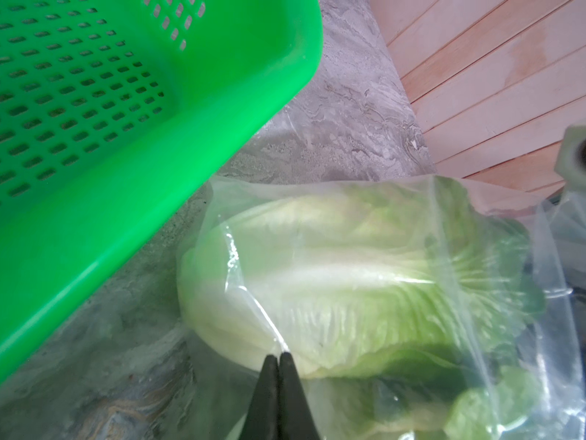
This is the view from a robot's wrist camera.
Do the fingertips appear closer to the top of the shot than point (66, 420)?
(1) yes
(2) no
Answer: (1) yes
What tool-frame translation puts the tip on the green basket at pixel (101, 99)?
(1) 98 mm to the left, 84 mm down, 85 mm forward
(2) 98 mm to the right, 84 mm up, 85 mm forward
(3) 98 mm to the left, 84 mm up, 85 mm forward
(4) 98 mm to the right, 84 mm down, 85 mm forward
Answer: (3) 98 mm to the left, 84 mm up, 85 mm forward
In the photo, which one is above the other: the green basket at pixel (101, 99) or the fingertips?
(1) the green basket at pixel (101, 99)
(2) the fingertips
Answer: (1) the green basket at pixel (101, 99)
